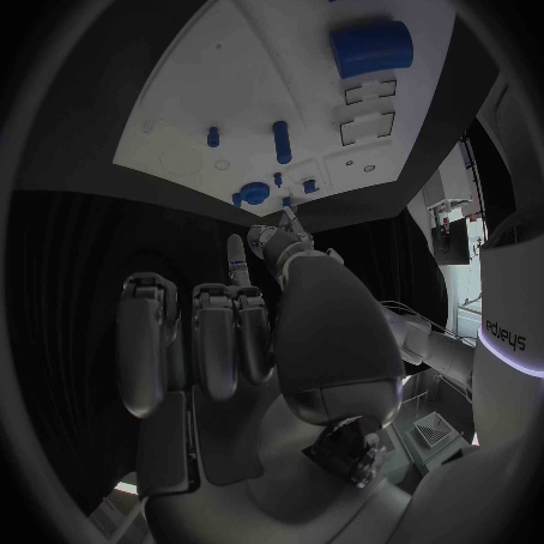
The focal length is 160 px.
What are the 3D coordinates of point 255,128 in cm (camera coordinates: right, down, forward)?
(-1.8, -12.7, 15.1)

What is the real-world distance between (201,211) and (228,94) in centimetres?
31.9

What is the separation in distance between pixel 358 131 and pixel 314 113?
5.7 centimetres

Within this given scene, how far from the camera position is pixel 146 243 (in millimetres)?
587

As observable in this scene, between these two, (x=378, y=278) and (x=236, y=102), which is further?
(x=378, y=278)

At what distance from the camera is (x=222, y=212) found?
417 mm

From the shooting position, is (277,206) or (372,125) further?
(277,206)

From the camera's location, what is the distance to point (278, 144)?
14.6cm

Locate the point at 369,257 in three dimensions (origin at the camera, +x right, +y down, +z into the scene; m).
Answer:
(0.763, -0.093, 1.116)

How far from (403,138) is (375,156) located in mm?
54

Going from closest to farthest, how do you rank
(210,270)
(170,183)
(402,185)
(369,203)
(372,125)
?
(372,125), (170,183), (402,185), (369,203), (210,270)

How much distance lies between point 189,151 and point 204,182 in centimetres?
8.1

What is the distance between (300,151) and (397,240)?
141.9cm

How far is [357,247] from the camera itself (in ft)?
3.66

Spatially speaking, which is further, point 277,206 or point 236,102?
point 277,206

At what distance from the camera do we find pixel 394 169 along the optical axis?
0.24m

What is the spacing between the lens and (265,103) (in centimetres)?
12.1

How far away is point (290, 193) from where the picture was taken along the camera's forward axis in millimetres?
355

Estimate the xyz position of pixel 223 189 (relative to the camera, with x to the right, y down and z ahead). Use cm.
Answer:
(-9.7, -13.1, 29.7)

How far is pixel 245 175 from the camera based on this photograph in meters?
0.26

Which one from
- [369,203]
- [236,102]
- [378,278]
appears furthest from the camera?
[378,278]

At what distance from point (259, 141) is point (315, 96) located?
79mm

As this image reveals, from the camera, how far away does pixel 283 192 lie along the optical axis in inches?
13.55
